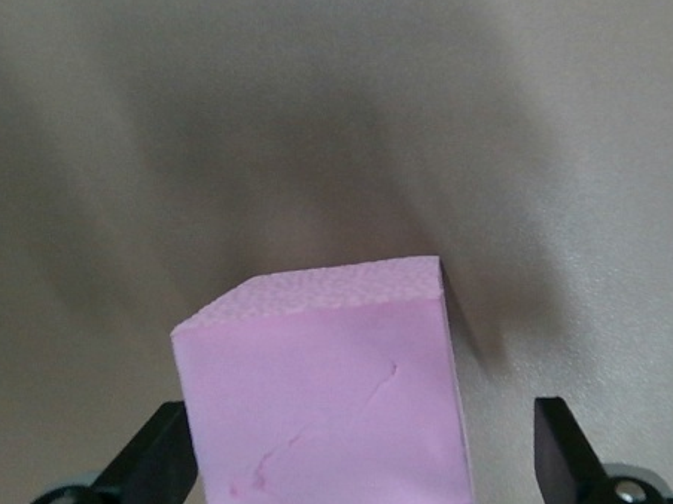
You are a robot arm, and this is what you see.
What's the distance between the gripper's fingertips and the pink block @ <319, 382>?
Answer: 4.4 cm
